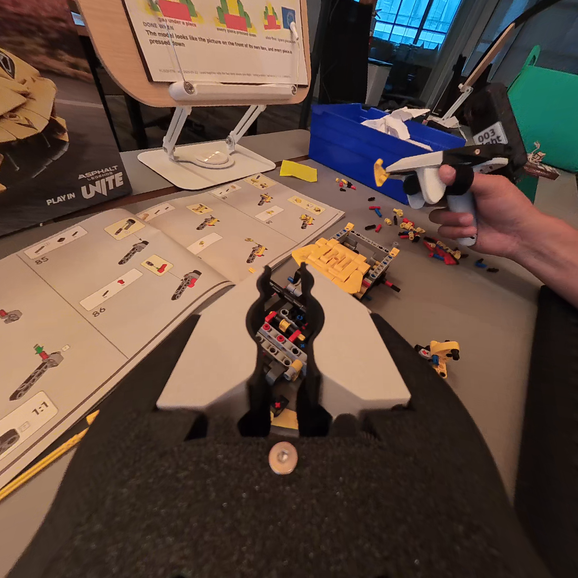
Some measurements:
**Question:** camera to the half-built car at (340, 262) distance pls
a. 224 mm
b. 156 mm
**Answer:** a

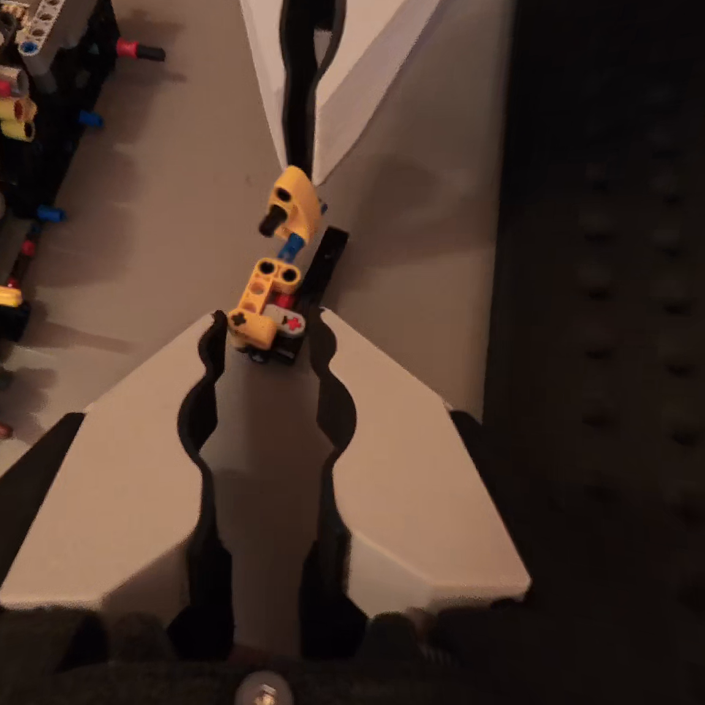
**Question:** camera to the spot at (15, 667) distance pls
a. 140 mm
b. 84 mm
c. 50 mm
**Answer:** c

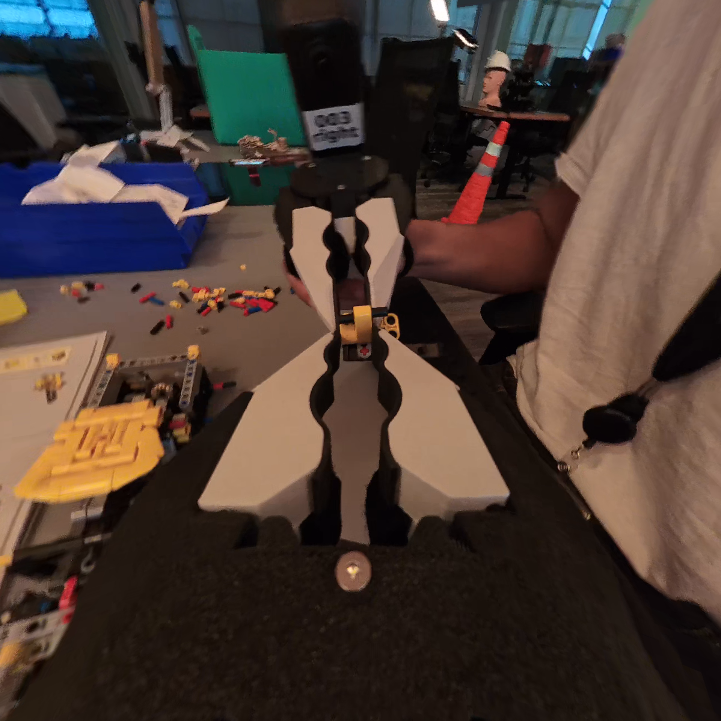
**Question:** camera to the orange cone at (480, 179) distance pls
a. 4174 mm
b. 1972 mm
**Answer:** b

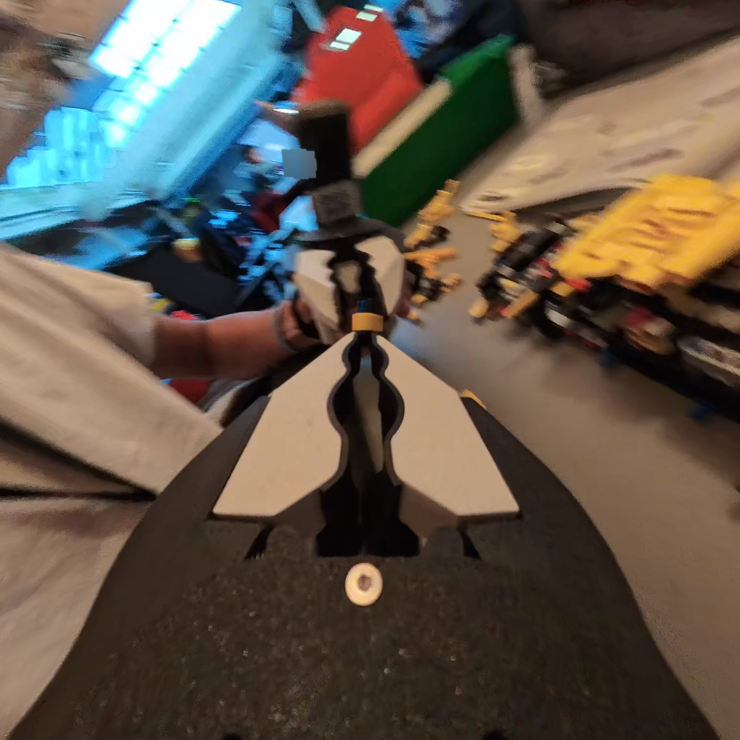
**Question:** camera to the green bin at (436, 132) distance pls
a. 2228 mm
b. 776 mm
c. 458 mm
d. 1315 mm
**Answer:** c

